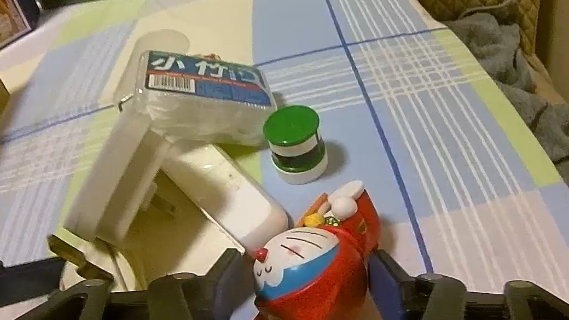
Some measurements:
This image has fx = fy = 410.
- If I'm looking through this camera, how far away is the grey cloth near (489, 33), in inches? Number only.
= 26.2
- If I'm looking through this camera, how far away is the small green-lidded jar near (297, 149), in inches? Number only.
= 8.5
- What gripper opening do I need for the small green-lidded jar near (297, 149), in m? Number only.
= 0.027
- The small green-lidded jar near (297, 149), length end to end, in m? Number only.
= 0.044
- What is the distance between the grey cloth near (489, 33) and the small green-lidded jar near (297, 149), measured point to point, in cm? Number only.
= 60.9
